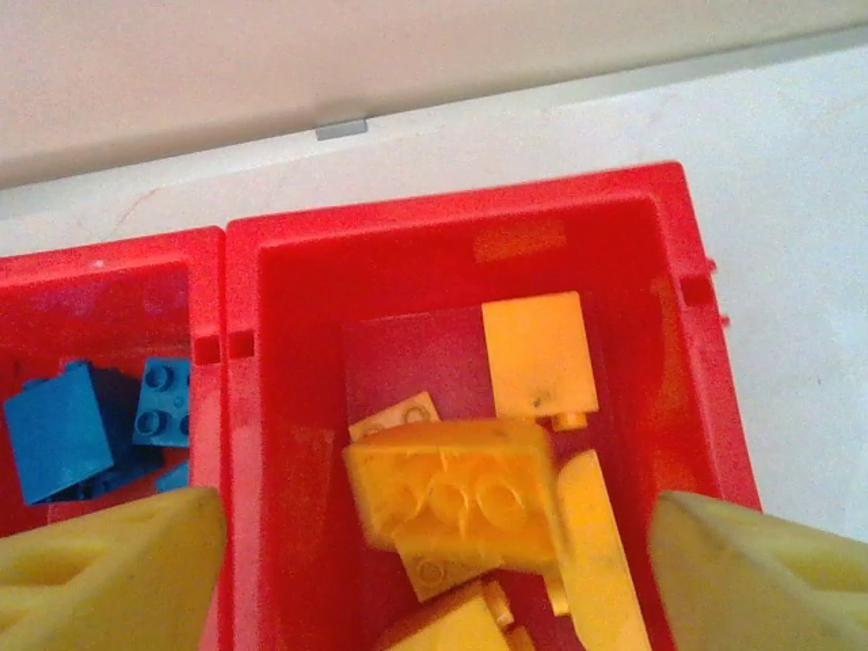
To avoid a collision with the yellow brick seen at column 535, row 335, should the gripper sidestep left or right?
Left.

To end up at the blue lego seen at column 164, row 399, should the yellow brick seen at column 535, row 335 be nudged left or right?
Left.

